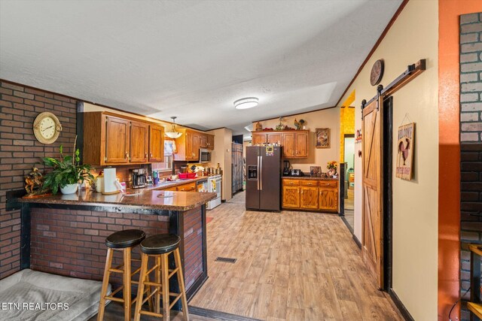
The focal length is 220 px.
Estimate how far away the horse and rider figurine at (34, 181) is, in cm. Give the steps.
Endpoints: (33, 167), (33, 195)
True size ≈ 33.4 cm
Size in pixels = 195 - 167 = 28 px
Depth = focal length × true size / size in pixels = 220 × 33.4 / 28 = 262.4 cm
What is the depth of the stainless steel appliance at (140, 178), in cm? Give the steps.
Endpoints: (139, 168), (139, 188)
True size ≈ 36.4 cm
Size in pixels = 188 - 168 = 20 px
Depth = focal length × true size / size in pixels = 220 × 36.4 / 20 = 400.4 cm
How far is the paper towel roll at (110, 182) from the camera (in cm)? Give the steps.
Endpoints: (109, 167), (110, 194)
True size ≈ 33.2 cm
Size in pixels = √((110 - 109)² + (194 - 167)²) = 27 px
Depth = focal length × true size / size in pixels = 220 × 33.2 / 27 = 270.5 cm
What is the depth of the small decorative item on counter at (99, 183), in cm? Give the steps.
Endpoints: (100, 171), (100, 192)
True size ≈ 27.8 cm
Size in pixels = 192 - 171 = 21 px
Depth = focal length × true size / size in pixels = 220 × 27.8 / 21 = 291.2 cm
